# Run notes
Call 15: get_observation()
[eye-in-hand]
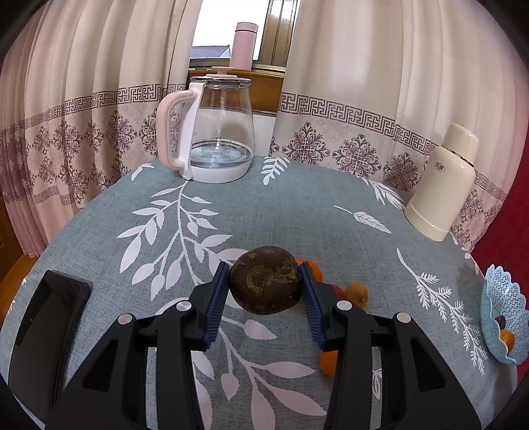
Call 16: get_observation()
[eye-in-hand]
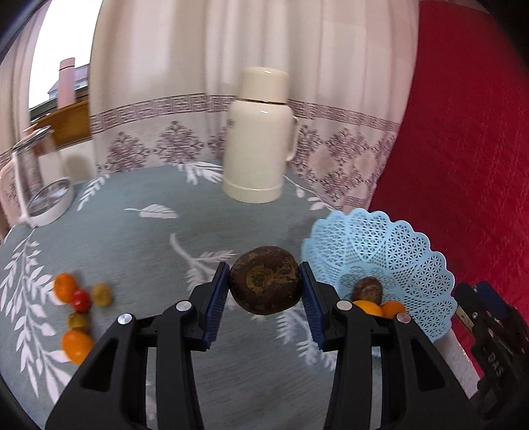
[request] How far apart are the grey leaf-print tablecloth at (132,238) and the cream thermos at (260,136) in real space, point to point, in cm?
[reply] 25.9
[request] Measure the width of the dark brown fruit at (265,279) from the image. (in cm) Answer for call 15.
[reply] 4.0
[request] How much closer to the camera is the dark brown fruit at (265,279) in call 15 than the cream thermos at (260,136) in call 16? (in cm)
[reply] 21.4
